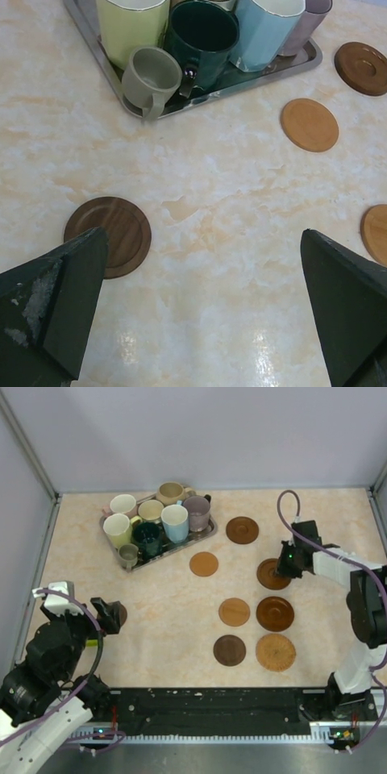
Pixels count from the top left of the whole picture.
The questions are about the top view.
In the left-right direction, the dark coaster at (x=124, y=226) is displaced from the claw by 84mm left.
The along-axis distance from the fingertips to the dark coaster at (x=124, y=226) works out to 135mm.
